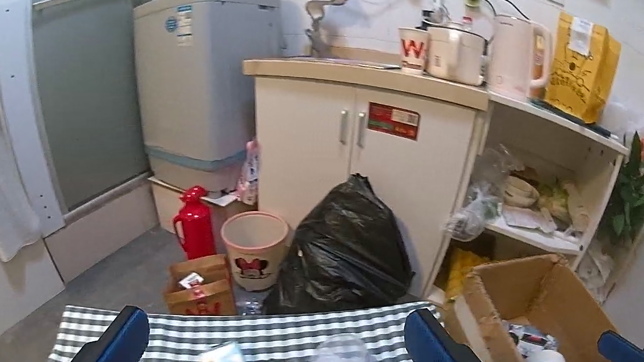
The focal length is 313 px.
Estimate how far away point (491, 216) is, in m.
0.750
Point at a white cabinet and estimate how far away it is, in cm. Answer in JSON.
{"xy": [363, 159], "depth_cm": 87.5}
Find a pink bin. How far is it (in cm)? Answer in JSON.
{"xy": [254, 249], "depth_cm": 101.5}
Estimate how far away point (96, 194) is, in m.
1.199
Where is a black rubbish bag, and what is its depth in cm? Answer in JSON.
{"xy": [342, 249], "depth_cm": 87.5}
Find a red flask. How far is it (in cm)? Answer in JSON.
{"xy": [191, 223], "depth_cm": 107.8}
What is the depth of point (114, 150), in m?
1.202
